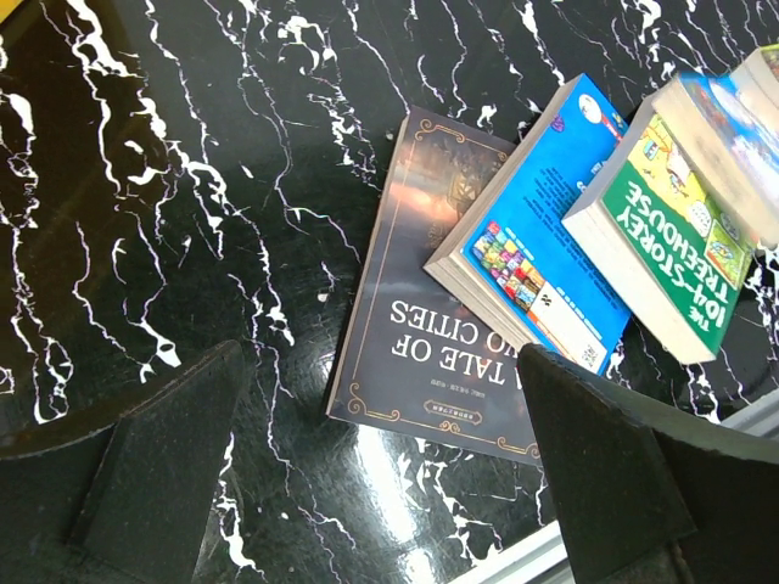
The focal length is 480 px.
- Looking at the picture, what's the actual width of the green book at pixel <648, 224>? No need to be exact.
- approximately 134 mm
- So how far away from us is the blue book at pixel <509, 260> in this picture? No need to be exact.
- approximately 277 mm
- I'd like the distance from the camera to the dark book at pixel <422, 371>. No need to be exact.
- approximately 289 mm
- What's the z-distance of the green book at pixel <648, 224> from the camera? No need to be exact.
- approximately 295 mm
